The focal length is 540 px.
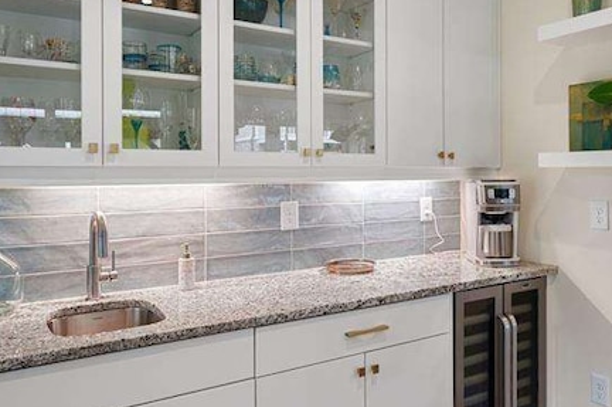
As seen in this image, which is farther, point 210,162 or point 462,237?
point 462,237

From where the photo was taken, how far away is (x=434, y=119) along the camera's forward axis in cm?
247

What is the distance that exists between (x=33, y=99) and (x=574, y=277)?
89.7 inches

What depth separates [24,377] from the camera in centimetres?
149

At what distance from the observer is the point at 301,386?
1857 mm

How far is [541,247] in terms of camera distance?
2.55 m

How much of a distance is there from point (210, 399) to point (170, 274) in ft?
2.18

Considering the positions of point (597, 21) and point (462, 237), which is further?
point (462, 237)

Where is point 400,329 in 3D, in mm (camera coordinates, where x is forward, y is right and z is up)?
(2039, 357, -472)

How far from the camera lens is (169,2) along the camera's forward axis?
1.96 meters

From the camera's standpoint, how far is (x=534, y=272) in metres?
2.40

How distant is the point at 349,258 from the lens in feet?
8.56

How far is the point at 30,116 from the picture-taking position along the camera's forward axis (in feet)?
5.88

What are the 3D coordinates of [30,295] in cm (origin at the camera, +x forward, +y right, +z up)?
(203, -96, -32)

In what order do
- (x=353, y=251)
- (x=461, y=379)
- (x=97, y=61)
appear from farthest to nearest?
(x=353, y=251), (x=461, y=379), (x=97, y=61)

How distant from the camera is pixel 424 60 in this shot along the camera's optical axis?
2.42 metres

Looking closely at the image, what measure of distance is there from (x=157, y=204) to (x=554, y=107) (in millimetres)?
1812

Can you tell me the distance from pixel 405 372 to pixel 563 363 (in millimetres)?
932

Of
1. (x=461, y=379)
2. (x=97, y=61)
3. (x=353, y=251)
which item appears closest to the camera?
(x=97, y=61)

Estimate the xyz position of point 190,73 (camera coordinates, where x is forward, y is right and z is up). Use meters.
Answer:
(1.98, -0.41, 0.47)

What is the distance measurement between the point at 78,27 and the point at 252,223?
3.31 ft

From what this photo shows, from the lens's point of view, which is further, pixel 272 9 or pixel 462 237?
pixel 462 237

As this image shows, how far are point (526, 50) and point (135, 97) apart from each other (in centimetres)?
182
